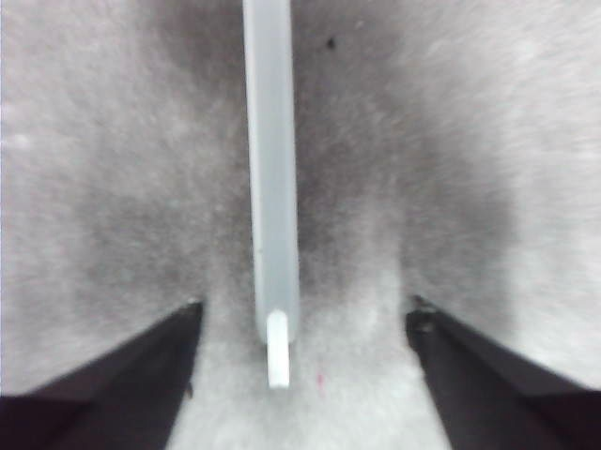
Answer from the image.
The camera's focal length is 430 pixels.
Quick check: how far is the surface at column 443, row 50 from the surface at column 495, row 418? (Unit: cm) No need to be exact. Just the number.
11
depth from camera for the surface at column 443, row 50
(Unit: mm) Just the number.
145
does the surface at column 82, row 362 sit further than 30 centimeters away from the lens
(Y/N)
N
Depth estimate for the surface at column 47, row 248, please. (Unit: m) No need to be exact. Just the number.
0.14
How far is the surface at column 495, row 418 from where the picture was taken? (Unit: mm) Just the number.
84
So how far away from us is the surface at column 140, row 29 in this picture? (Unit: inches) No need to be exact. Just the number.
5
